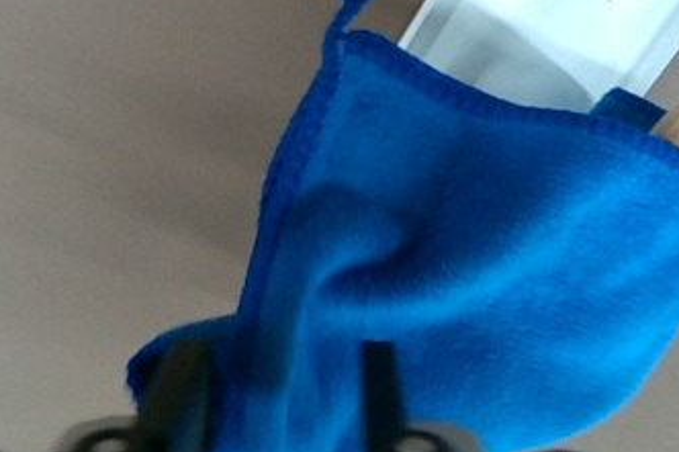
Question: Vertical offset of the towel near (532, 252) w.r.t. gripper axis, gripper frame. Report lengths in mm.
Answer: up 31 millimetres

Question: Along the gripper's forward direction, how far do the fingertips have left to the towel in mm?
Answer: about 16 millimetres

Question: right shift needed to reach the towel? Reply YES or NO.
Answer: YES

